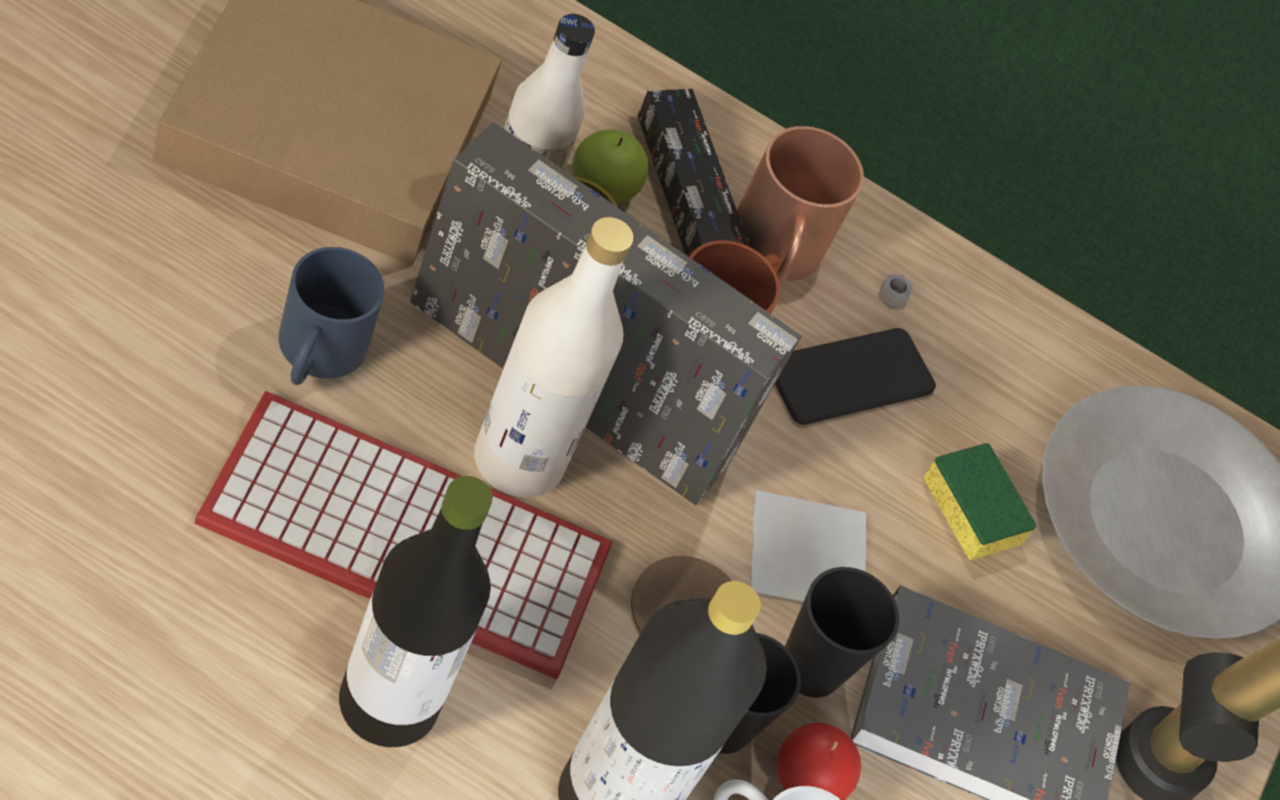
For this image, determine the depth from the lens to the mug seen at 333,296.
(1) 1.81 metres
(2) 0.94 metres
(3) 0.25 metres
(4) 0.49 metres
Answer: (1) 1.81 metres
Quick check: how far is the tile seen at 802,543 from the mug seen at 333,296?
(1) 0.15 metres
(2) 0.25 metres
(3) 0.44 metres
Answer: (3) 0.44 metres
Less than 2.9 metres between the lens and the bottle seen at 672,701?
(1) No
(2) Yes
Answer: (2) Yes
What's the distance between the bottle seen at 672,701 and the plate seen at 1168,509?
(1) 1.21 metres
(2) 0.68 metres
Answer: (2) 0.68 metres
